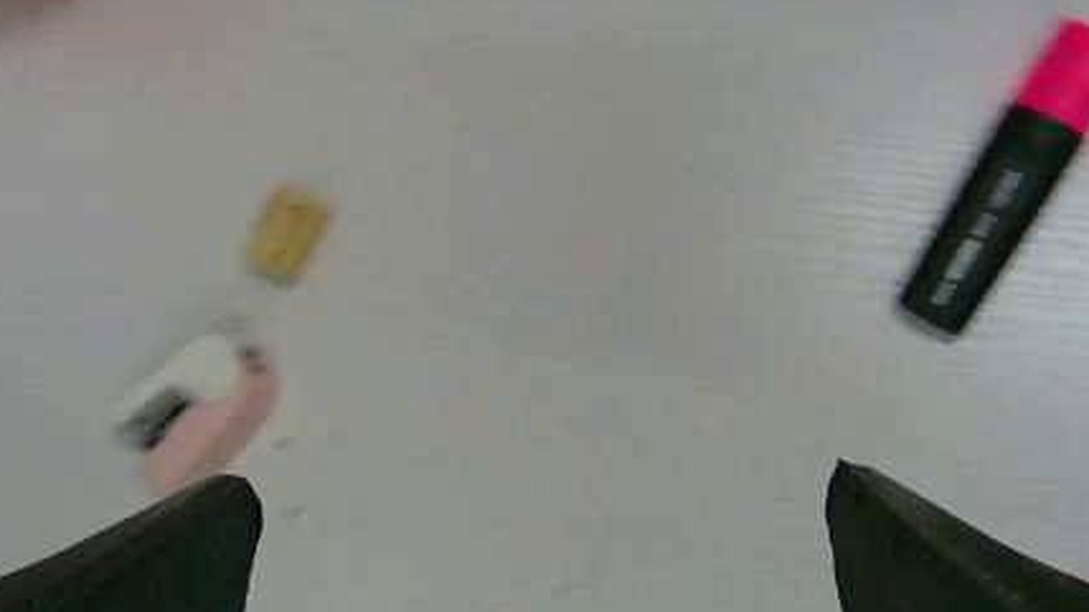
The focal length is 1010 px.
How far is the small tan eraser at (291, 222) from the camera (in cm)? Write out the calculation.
True span ≈ 3.5 cm
Edges: (264, 272), (309, 192)
Span in pixels = √((309 - 264)² + (272 - 192)²) = 92 px
Depth = focal length × true span / span in pixels = 1010 × 3.5 / 92 = 38.4 cm
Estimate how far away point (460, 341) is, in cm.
37.4
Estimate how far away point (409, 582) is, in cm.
36.6
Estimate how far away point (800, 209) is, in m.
0.348
